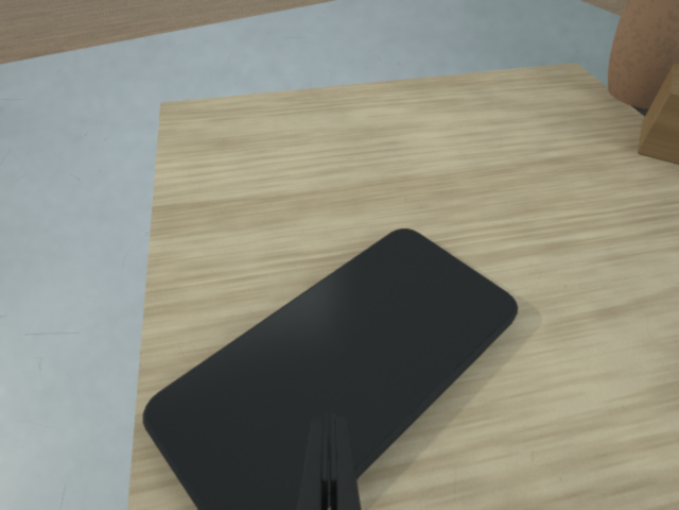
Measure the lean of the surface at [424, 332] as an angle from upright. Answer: 90 degrees
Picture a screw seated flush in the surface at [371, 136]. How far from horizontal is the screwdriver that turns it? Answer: 90 degrees
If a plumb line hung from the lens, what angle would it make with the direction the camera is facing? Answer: 43 degrees
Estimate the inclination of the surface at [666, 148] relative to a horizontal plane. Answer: 90 degrees
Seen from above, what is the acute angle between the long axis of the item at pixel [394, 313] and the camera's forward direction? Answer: 46 degrees
